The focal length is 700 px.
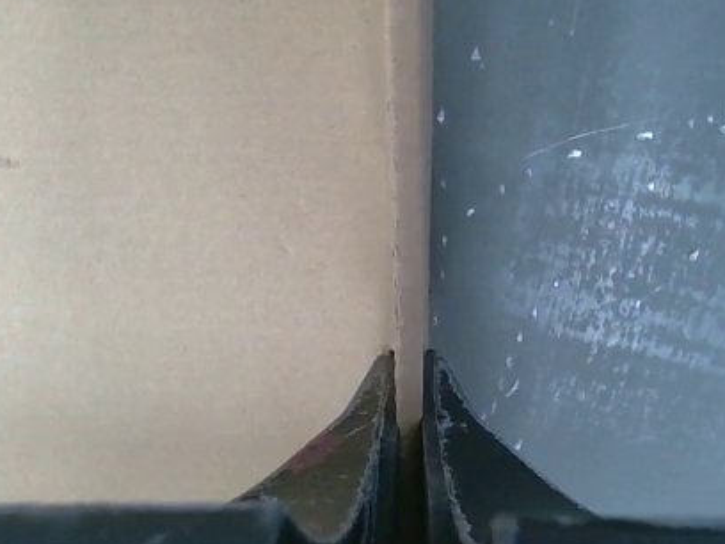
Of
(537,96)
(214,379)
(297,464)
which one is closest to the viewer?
(297,464)

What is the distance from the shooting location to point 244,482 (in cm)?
18.0

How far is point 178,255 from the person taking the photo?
16.6 centimetres

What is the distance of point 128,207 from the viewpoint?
0.540 ft

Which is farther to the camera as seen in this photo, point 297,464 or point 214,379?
point 214,379

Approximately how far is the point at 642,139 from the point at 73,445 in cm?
15.7

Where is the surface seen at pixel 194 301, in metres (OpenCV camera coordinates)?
(-0.039, 0.007, 0.168)

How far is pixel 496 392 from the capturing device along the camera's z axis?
16.8cm

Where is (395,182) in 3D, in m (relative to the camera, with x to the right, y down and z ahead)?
(0.008, -0.020, 0.156)

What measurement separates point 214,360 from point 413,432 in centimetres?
7.9

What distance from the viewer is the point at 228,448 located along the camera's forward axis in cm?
17.7

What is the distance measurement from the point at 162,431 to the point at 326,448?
95 mm

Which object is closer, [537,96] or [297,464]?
[297,464]

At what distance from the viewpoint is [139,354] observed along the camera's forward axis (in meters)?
0.17

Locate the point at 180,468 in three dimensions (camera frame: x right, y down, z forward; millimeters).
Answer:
(-46, 50, 180)

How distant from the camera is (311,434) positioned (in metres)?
0.17

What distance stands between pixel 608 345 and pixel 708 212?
1.51 inches

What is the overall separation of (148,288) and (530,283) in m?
0.09

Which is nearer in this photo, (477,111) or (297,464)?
(297,464)

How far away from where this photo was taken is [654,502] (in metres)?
0.17

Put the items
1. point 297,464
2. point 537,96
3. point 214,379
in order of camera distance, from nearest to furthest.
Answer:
point 297,464
point 537,96
point 214,379

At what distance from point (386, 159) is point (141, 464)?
0.10 m

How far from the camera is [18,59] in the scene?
0.16 m
